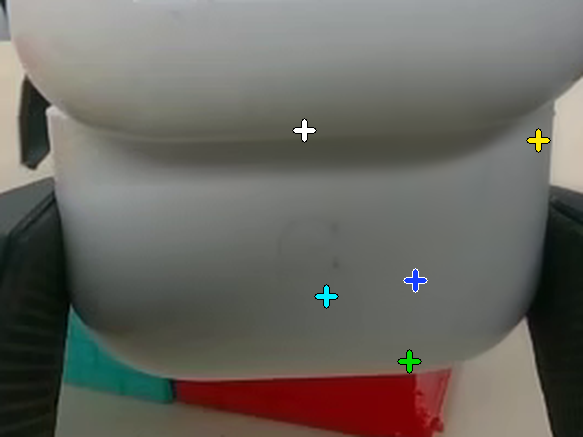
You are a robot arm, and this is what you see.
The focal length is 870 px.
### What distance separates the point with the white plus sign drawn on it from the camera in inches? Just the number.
3.0

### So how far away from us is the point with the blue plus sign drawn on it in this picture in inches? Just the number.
3.3

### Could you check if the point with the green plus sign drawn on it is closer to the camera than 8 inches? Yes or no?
yes

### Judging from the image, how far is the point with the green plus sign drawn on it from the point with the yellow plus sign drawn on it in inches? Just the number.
1.0

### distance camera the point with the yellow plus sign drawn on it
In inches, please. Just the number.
3.3

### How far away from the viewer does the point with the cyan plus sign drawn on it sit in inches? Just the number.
3.3

